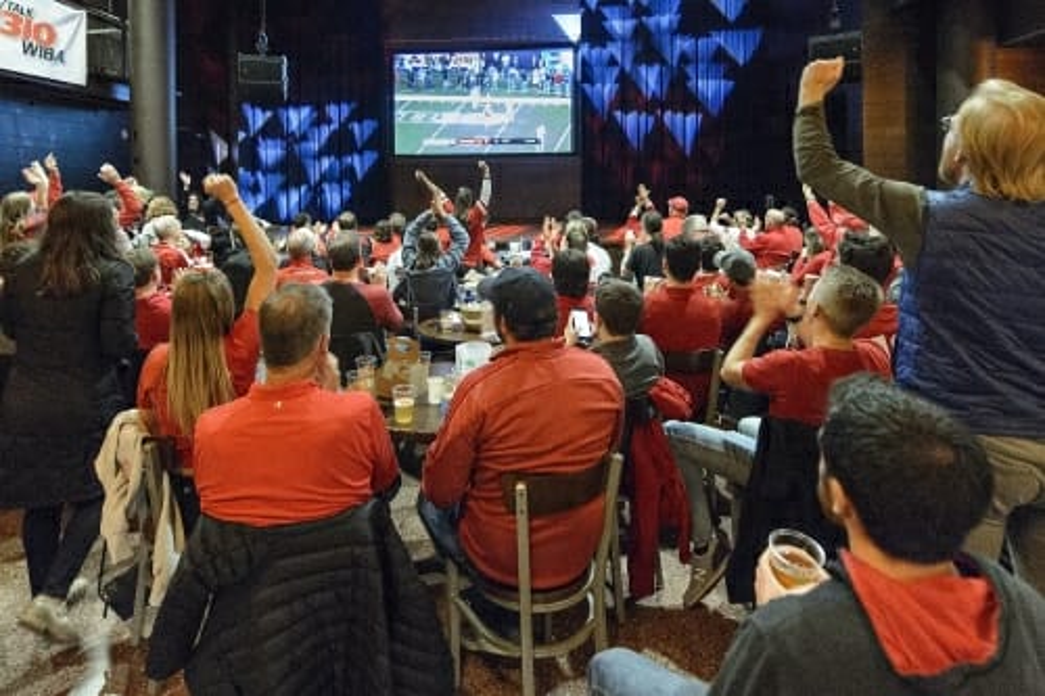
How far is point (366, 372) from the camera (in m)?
3.031
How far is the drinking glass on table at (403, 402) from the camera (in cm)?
272.5
